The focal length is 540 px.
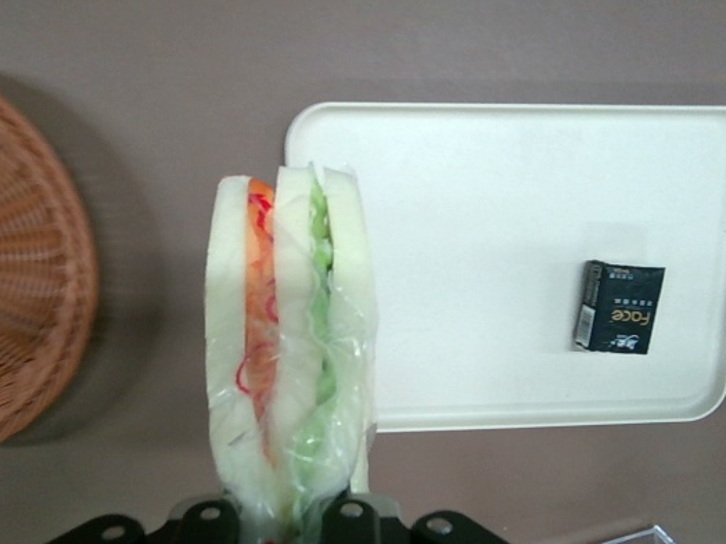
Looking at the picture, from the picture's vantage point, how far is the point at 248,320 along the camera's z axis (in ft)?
0.448

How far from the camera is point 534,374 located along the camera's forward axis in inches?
18.25

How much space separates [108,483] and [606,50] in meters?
0.542

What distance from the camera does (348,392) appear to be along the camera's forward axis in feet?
0.433

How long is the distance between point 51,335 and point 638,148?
0.484 meters

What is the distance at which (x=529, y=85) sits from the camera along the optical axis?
427 millimetres

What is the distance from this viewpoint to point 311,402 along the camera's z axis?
5.02 inches

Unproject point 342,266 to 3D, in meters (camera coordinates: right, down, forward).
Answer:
(-0.005, -0.001, 0.141)

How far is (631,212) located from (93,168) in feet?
1.413

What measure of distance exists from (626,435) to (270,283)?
45.3 cm

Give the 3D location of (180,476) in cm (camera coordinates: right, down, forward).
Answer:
(-15.8, 17.7, 45.4)

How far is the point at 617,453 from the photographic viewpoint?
0.483 meters

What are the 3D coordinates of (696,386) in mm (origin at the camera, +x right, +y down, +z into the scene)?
(298, 103, 478)

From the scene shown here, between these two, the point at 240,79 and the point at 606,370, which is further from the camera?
the point at 606,370

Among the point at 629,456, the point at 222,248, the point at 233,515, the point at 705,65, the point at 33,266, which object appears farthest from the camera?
the point at 629,456

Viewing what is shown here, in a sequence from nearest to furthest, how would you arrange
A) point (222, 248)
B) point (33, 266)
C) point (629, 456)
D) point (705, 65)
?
point (222, 248), point (33, 266), point (705, 65), point (629, 456)

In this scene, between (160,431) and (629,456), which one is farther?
(629,456)

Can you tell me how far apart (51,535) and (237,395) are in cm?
45.0

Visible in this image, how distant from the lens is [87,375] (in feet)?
1.424

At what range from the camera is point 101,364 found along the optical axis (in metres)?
0.434

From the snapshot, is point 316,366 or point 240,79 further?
point 240,79

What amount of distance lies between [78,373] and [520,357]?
0.370 meters

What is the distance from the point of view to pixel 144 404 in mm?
442
